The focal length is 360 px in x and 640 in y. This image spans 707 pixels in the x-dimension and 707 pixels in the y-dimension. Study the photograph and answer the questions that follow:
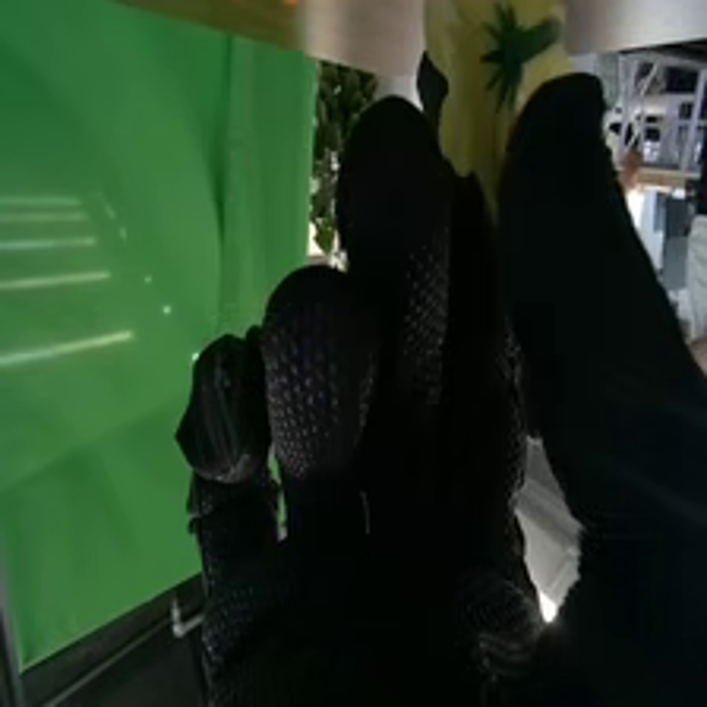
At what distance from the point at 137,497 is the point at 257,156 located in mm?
750

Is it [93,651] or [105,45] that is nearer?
[105,45]

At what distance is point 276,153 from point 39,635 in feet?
3.683

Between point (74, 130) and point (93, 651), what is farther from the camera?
point (93, 651)

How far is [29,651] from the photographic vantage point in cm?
105.7

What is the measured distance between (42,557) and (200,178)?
0.773m

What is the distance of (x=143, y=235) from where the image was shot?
1043 millimetres

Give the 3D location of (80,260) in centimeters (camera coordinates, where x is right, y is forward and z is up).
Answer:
(-75.2, 96.0, 13.9)

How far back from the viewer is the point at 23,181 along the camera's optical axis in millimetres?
866

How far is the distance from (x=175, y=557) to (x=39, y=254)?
689 millimetres

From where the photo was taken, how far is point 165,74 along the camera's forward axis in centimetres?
101.1

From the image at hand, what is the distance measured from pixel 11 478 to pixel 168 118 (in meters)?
0.693

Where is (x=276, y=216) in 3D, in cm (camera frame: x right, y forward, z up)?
(-29.9, 131.6, 28.0)

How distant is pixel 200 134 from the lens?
43.12 inches

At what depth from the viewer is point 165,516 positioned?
122.9cm

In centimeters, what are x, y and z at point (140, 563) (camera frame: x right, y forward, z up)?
(-73.7, 120.3, -40.7)

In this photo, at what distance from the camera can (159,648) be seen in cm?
143.3

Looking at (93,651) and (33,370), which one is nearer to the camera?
(33,370)

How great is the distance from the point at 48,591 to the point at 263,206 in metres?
0.934

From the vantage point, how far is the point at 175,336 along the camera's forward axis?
3.759ft

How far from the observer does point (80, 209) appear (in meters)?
0.943
